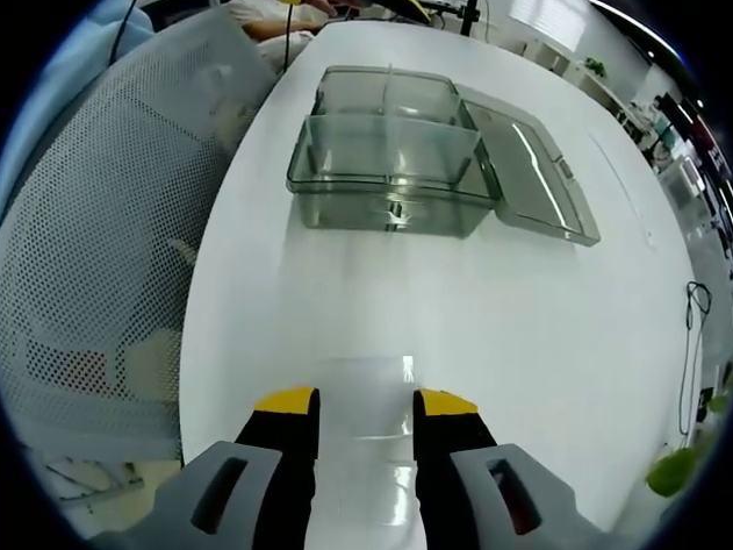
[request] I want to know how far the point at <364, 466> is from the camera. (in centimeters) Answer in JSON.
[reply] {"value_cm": 10.5}
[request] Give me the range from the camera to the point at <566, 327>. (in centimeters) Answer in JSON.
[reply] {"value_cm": 13.7}
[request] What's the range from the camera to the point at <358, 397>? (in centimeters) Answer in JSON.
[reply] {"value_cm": 12.1}
